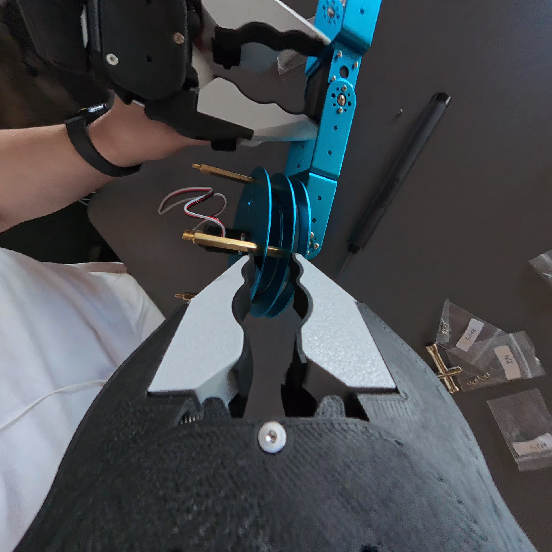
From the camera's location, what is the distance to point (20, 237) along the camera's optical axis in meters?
0.769

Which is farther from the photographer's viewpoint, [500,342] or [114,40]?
[500,342]

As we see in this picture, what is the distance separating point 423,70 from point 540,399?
12.49 inches

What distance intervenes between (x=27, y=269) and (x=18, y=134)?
0.126m

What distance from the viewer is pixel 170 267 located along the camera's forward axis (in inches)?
11.21

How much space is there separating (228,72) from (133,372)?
33.5 centimetres

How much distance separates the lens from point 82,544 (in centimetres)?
3.7

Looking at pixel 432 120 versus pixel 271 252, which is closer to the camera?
pixel 271 252

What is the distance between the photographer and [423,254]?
0.729 ft

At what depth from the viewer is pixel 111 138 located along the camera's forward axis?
0.672 feet

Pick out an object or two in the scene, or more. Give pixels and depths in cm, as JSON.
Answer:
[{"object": "black wristband", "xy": [89, 143], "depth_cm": 20.8}, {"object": "black screwdriver", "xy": [394, 179], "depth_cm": 22.0}]

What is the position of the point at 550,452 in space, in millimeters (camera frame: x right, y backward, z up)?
(234, -197, -151)

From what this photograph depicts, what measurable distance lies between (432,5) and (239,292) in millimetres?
336

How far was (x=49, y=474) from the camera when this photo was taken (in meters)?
0.158

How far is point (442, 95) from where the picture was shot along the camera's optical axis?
8.15 inches

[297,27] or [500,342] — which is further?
[500,342]

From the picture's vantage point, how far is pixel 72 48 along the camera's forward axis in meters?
0.130

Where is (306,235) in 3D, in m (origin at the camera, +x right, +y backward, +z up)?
(0.020, -0.154, 0.027)
